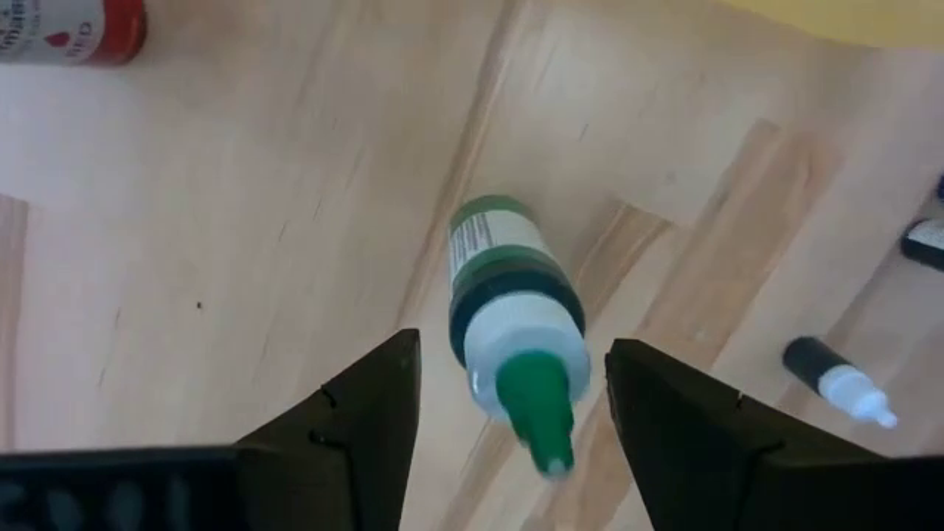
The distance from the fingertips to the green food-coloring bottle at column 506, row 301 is 12 mm.
